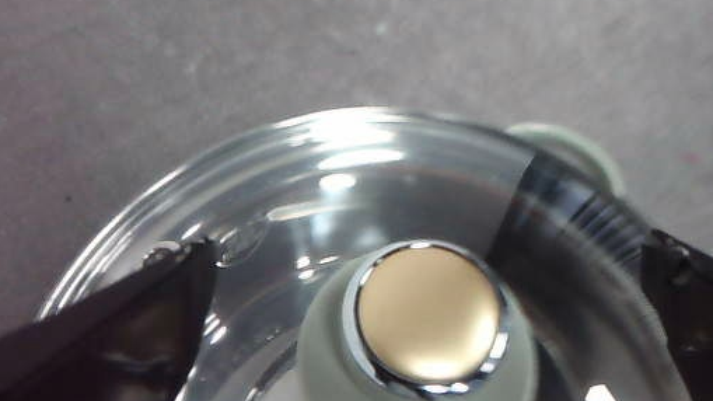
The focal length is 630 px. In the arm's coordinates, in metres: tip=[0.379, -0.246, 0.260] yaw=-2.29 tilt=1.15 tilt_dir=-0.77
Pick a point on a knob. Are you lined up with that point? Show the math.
Knob: at (425, 314)
Going straight down, the gripper lands at: (413, 356)
Gap right in the picture: about 0.003 m
Gap up in the picture: about 0.012 m
Picture right, in the arm's axes = (cos(yaw), sin(yaw)) = (cos(-2.29), sin(-2.29)) = (-0.659, -0.752)
Picture up, in the arm's axes = (-sin(yaw), cos(yaw)) = (0.752, -0.659)
Move = gap right * picture right + gap up * picture up = 0.003 * (-0.659, -0.752) + 0.012 * (0.752, -0.659) = (0.007, -0.010) m
Target = tip + move = (0.379, -0.246) + (0.007, -0.010) = (0.386, -0.256) m
Length of the move = sqrt(0.007^2 + (-0.010)^2) = 0.012 m
Lined up (within 0.02 m)? 0.012 < 0.02, so yes
